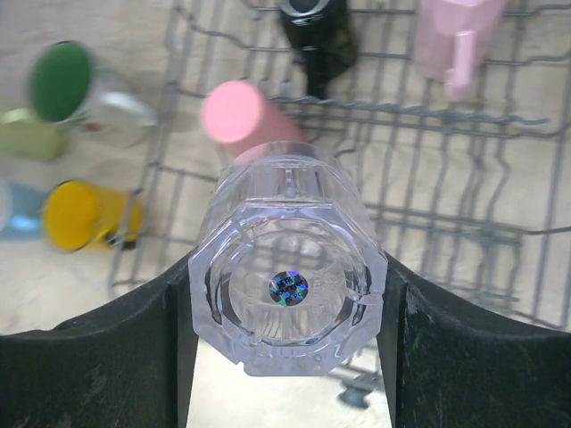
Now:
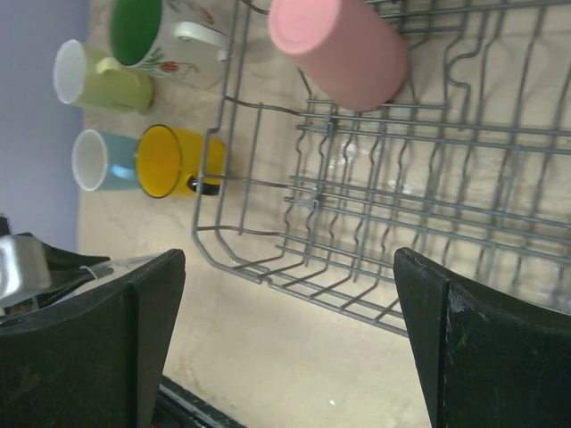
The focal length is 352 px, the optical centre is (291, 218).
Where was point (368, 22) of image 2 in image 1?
[279, 123]
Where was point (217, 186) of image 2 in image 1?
[134, 242]
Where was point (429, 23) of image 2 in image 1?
[321, 124]
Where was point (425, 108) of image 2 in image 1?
hidden
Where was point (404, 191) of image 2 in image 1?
[302, 251]
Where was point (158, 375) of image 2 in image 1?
on the gripper
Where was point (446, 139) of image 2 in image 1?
hidden
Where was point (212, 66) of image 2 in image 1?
[134, 130]
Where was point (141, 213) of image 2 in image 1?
[34, 266]
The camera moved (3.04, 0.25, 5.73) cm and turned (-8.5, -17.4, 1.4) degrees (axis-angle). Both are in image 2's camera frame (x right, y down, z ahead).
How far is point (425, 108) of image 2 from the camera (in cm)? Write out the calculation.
In image 1: hidden, so can't triangulate
Depth ≈ 33.3 cm
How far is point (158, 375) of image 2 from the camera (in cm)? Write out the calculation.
In image 1: it moves with the camera, so can't triangulate
Depth ≈ 12.0 cm
